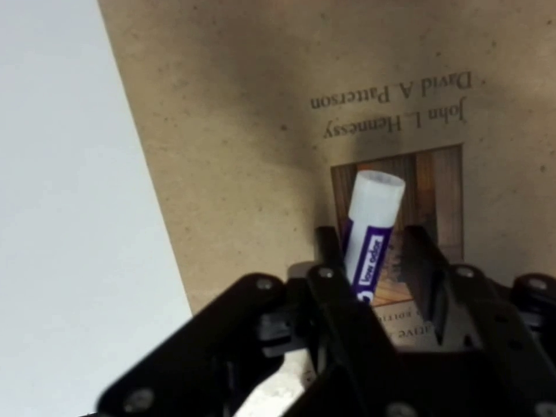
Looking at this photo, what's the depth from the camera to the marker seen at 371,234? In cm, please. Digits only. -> 15.7
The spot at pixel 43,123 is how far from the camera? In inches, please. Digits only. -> 9.7
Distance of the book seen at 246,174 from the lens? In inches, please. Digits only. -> 6.5
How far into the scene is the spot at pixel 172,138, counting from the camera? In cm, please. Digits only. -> 15.8
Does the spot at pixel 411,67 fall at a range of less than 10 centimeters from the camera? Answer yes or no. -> no
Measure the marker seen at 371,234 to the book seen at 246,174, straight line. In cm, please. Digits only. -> 5.3
